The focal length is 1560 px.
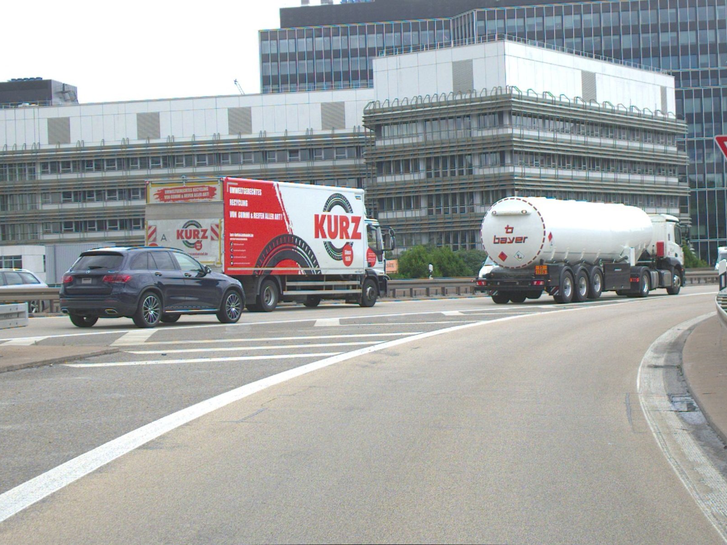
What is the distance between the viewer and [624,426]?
1379 centimetres

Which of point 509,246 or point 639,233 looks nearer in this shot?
point 509,246

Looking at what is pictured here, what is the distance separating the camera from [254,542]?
8.21 m

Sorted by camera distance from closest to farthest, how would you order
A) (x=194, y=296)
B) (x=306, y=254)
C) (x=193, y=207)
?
(x=194, y=296) < (x=193, y=207) < (x=306, y=254)

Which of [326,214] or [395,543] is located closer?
[395,543]

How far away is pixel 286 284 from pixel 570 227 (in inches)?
434

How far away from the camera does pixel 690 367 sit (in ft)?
67.4

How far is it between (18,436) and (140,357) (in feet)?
30.7

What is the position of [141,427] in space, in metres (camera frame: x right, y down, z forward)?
(-1.92, 1.33, 13.47)

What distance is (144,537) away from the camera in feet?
27.5

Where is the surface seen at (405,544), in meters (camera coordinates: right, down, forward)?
(0.22, 1.43, 8.26)

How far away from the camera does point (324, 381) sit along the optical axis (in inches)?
711

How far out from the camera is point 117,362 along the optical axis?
21013 millimetres

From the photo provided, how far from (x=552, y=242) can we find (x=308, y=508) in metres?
39.2

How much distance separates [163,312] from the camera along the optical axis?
31503 millimetres

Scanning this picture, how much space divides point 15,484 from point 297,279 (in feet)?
112

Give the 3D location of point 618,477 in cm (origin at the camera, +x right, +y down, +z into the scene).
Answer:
(177, 141, 1080)

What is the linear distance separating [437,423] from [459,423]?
20 centimetres

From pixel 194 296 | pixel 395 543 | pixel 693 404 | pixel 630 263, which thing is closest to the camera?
pixel 395 543

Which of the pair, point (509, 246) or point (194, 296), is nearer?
point (194, 296)

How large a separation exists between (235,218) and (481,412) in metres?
25.9

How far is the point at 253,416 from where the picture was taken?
14.4 meters

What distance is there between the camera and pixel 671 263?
58.3m
